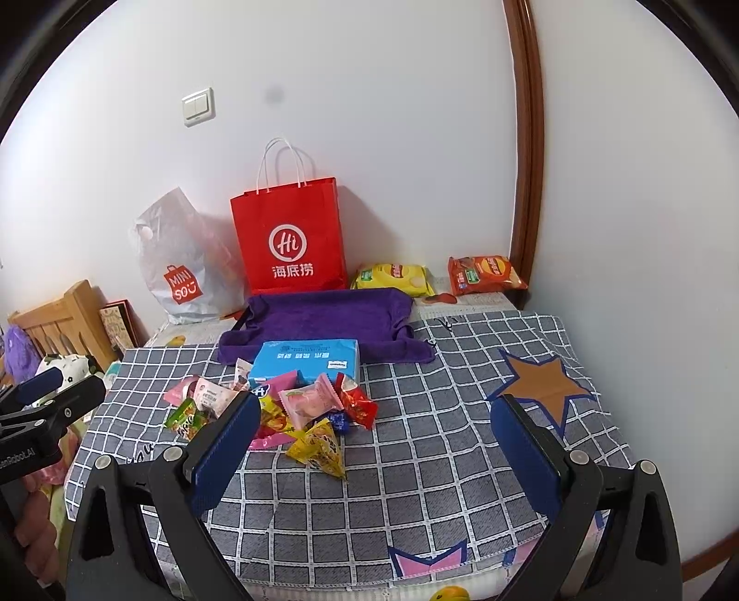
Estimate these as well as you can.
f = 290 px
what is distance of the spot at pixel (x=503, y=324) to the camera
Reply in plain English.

The depth is 53.7 cm.

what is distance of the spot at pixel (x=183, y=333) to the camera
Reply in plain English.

The depth is 57.0 cm.

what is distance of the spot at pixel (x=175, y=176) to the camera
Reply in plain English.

The depth is 54.1 cm.

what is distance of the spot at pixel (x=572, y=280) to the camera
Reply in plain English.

The depth is 52.0 cm.

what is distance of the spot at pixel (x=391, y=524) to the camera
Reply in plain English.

The depth is 24.2 cm.

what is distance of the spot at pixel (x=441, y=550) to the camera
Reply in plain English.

The depth is 21.0 cm.

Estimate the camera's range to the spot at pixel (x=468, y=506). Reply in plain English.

Looks like 24.7 cm.

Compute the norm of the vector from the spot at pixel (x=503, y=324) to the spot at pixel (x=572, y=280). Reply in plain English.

Around 20.2 cm.

